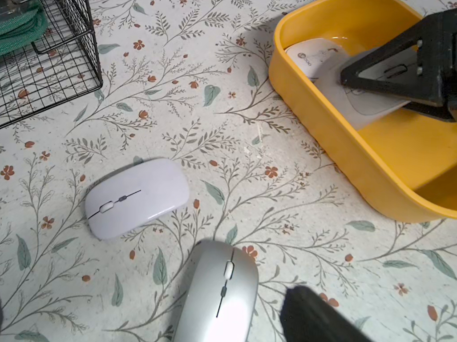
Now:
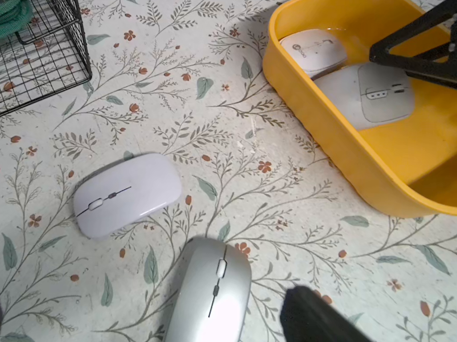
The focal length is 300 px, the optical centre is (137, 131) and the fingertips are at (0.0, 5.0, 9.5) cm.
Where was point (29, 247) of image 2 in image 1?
[42, 248]
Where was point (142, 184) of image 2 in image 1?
[151, 188]
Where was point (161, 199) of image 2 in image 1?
[170, 203]
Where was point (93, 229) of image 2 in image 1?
[104, 231]
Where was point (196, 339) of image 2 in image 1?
[204, 339]
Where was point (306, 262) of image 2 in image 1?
[313, 266]
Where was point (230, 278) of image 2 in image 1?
[238, 279]
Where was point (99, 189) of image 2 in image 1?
[109, 192]
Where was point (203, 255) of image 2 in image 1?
[210, 257]
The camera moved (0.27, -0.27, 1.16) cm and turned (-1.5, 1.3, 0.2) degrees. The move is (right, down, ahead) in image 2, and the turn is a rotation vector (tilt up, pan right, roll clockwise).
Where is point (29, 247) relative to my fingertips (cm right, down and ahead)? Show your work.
Same point in image 1: (42, 248)
Lens distortion: small
With the camera's turn undone = (42, 248) rotated by (1.5, -1.3, -0.2) degrees = (36, 240)
Shift in x = 36 - 29 = 7 px, too small to triangulate
Depth ≈ 29.8 cm
Right of the camera ≈ -10.7 cm
Down from the camera ≈ 10.8 cm
Offset = (right, down, depth) - fingertips = (-10.7, 10.8, 29.8) - (0.0, 5.0, 9.5) = (-10.7, 5.8, 20.3) cm
If I closed now, would that point be between the fingertips? no
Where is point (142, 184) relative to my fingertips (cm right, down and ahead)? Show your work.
Same point in image 1: (151, 188)
Lens distortion: small
With the camera's turn undone = (151, 188) rotated by (1.5, -1.3, -0.2) degrees = (144, 180)
Shift in y = 180 - 184 = -4 px, too small to triangulate
Depth ≈ 29.6 cm
Right of the camera ≈ 0.5 cm
Down from the camera ≈ 4.9 cm
Offset = (right, down, depth) - fingertips = (0.5, 4.9, 29.6) - (0.0, 5.0, 9.5) = (0.5, -0.1, 20.1) cm
If I closed now, would that point be between the fingertips? no
